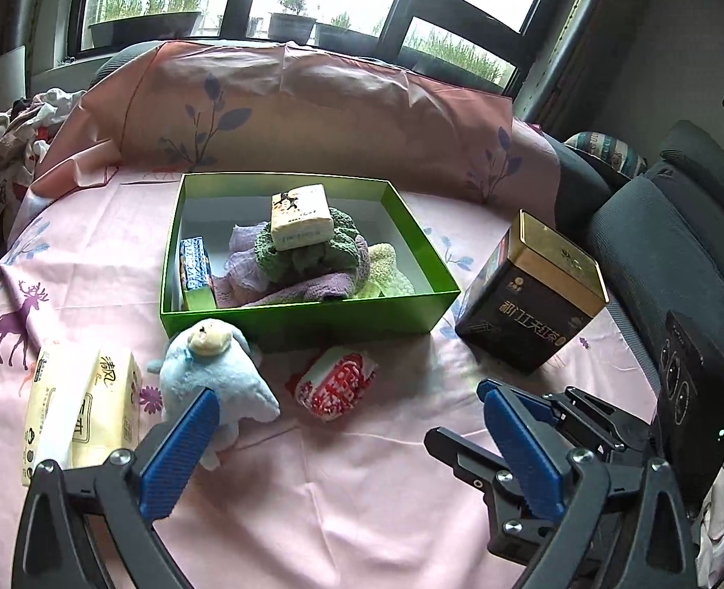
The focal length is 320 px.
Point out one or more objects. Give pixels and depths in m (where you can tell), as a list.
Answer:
- desk [355,478]: 0.224 m
- blue tissue pack [197,265]: 0.244 m
- blue plush toy [215,369]: 0.162 m
- yellow tissue pack [87,405]
- green box [303,317]: 0.250 m

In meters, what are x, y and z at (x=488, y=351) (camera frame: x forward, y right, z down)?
(0.361, 0.154, 0.069)

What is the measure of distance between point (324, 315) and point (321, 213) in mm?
85

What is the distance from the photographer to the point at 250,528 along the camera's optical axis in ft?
0.564

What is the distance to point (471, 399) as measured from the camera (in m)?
0.307

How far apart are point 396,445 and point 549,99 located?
1385 millimetres

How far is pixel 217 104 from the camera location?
1.371 feet

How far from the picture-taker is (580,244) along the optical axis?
2.618 ft

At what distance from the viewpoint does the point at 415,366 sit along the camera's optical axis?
317mm

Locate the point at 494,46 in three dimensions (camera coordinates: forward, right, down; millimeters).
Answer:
(978, 584, -1080)

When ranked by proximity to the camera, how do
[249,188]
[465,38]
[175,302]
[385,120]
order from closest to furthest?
1. [175,302]
2. [249,188]
3. [385,120]
4. [465,38]

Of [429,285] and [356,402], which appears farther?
[429,285]

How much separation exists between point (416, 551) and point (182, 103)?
25.89 inches

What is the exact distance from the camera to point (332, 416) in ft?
0.799

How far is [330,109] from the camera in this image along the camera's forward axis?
19.01 inches

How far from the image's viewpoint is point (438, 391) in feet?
0.997

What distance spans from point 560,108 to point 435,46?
0.582 meters

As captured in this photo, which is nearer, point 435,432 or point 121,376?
point 435,432
